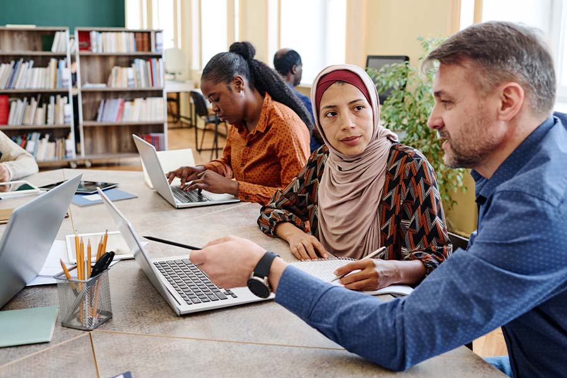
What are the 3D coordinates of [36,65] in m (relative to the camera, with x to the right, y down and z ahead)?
(-2.75, -1.37, 6.45)

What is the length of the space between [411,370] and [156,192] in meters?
1.70

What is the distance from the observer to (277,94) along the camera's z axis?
8.47 feet

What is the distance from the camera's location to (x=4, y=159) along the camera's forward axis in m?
2.93

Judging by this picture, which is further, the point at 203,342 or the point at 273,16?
the point at 273,16

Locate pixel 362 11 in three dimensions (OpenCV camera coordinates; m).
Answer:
(0.68, -1.54, 5.02)

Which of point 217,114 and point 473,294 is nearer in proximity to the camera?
point 473,294

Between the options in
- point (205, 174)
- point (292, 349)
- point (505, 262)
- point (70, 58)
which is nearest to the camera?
point (505, 262)

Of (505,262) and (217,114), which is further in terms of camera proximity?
(217,114)

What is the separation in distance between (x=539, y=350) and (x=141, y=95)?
6.44 metres

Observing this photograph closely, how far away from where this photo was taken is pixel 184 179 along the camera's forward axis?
2.52 metres

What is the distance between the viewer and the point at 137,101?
22.4 ft

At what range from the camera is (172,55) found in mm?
11039

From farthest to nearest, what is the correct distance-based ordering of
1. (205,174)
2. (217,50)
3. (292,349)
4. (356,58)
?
(217,50), (356,58), (205,174), (292,349)

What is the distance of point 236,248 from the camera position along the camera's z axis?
117 cm

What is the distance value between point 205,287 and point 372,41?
13.5 ft

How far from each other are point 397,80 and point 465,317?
121 inches

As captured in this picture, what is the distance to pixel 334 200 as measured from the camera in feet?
6.10

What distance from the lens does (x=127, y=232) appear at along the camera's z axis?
1.21 meters

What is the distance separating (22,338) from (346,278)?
69 centimetres

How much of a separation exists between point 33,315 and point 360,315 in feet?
2.26

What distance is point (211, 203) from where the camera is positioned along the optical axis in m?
2.27

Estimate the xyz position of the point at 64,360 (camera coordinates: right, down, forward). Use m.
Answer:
(-0.40, 0.31, 1.05)
